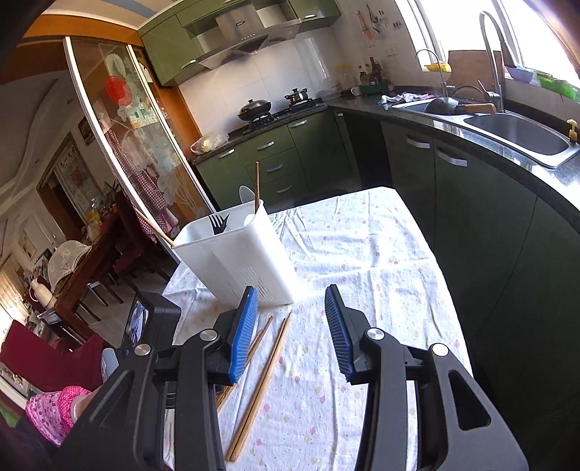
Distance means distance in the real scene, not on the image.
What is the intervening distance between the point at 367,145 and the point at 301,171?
80.5 cm

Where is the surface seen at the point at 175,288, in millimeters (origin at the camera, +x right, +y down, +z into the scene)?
(-277, 122, 492)

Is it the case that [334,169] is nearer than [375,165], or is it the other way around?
[375,165]

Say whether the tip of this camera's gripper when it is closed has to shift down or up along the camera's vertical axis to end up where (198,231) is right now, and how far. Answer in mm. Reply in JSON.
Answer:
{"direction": "up", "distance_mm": 49}

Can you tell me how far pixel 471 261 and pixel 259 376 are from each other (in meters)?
0.684

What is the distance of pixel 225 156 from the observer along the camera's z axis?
177.4 cm

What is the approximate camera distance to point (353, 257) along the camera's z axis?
36.7 cm

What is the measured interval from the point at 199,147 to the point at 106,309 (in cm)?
231.0

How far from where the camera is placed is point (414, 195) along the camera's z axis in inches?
33.28

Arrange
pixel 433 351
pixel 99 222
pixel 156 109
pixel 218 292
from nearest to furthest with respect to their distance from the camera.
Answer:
pixel 433 351, pixel 218 292, pixel 156 109, pixel 99 222

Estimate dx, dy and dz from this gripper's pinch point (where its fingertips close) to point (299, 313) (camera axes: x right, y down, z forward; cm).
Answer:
(1.6, 7.4, 19.2)

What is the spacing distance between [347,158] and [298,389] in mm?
1938

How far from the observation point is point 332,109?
154.8cm

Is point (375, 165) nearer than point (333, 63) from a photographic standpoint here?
Yes

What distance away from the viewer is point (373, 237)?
380 millimetres

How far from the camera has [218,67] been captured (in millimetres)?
1699

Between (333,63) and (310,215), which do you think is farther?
(333,63)

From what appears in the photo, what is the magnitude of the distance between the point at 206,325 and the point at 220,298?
6.7 centimetres

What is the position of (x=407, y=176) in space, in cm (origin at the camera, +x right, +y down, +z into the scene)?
(51.8, -27.1, 84.7)

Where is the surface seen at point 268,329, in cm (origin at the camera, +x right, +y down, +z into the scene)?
(-3.0, 13.5, 31.6)

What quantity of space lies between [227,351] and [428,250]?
0.342 meters

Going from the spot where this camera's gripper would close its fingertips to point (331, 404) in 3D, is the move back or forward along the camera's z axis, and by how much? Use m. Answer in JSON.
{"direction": "forward", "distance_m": 0.070}

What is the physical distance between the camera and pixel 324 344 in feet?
0.875

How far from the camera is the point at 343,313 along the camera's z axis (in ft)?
0.309

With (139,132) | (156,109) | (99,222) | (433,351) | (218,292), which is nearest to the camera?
(433,351)

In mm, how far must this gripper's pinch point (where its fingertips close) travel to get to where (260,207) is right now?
165

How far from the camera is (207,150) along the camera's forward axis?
177.9 cm
